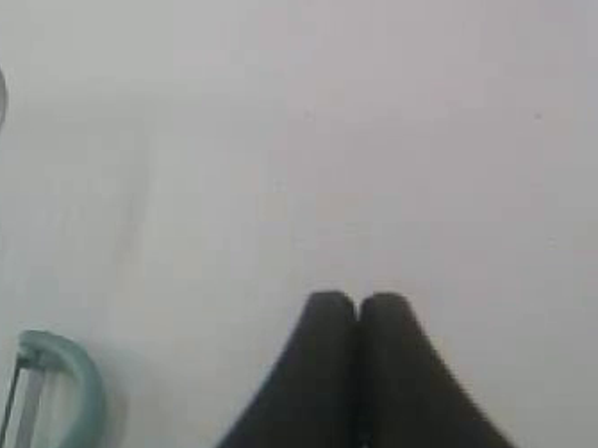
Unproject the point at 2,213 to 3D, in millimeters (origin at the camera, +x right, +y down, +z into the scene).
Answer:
(-130, -5, 396)

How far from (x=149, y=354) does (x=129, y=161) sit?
0.12 meters

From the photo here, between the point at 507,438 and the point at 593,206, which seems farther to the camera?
the point at 593,206

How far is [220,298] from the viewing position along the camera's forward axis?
347mm

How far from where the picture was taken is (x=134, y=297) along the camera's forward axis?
0.35 metres

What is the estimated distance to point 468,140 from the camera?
409mm

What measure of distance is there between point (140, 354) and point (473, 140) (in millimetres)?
182

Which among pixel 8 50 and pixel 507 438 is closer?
pixel 507 438

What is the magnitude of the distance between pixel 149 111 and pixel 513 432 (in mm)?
250

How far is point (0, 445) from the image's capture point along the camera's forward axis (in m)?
0.30

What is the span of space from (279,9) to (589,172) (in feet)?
0.73

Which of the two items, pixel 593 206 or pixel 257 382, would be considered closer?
pixel 257 382

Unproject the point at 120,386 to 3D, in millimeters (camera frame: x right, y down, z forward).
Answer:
(-62, 56, 320)

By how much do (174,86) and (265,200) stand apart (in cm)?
11.0

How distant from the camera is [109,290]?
35.7 centimetres

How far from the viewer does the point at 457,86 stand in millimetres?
444

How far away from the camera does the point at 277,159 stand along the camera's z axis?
0.41 m

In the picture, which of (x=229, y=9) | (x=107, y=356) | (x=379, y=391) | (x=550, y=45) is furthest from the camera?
(x=229, y=9)

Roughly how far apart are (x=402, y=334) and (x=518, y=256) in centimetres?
25.4

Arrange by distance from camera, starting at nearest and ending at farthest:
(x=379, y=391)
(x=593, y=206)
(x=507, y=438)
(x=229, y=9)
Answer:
1. (x=379, y=391)
2. (x=507, y=438)
3. (x=593, y=206)
4. (x=229, y=9)

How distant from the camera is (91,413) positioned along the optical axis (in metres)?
0.30

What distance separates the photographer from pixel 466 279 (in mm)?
342

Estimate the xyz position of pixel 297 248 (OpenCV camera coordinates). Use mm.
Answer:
(-1, 10, 365)
